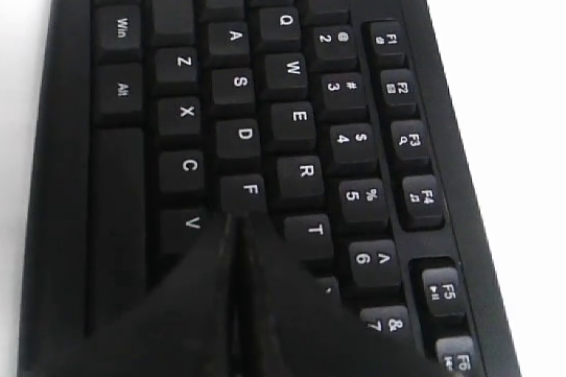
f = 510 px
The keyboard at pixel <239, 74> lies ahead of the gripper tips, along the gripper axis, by 74 millimetres.
